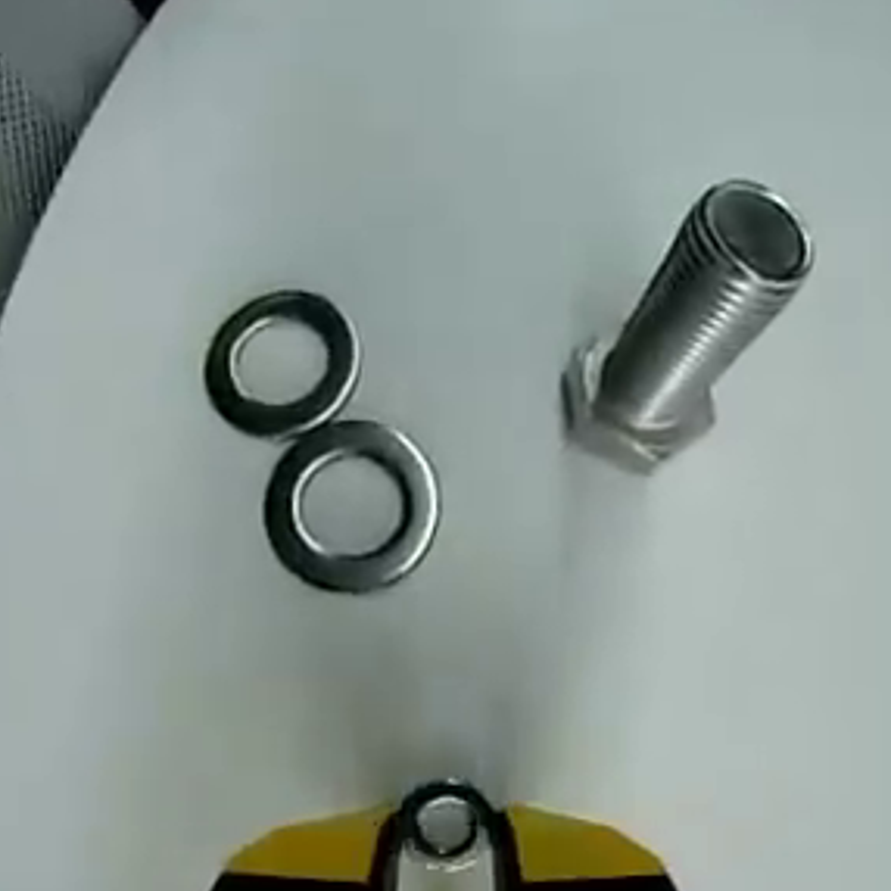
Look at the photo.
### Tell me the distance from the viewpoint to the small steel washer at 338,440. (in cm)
~14.1 cm

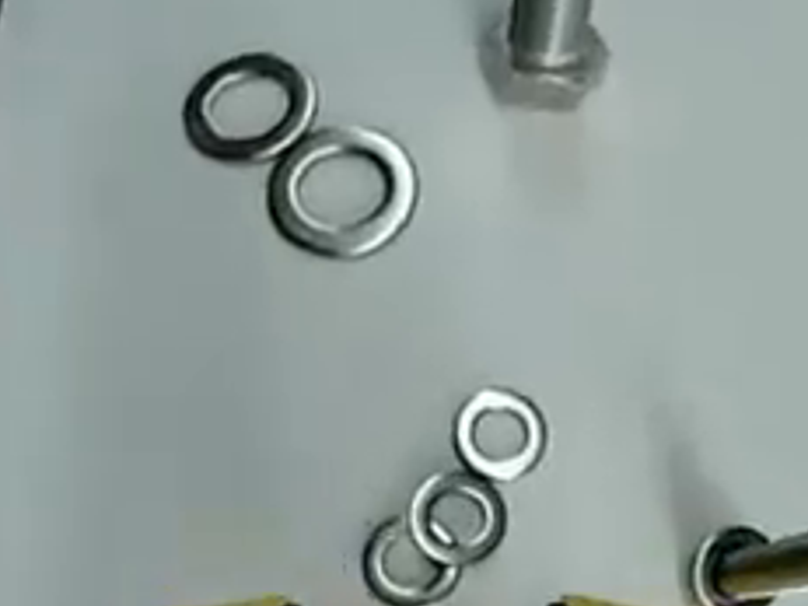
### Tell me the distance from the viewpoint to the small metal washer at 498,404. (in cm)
~15.5 cm

